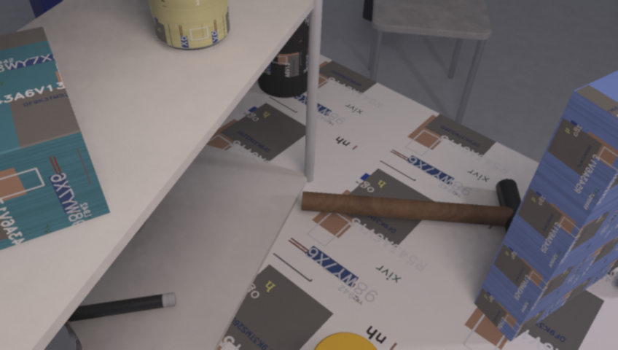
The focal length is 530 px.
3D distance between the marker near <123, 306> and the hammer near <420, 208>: 36.2 cm
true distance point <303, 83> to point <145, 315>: 44.0 cm
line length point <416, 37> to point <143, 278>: 244.3 cm
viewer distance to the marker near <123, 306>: 55.0 cm
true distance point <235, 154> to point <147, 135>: 35.9 cm
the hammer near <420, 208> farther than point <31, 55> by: 33.0 cm
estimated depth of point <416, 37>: 276.1 cm
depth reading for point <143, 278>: 59.0 cm
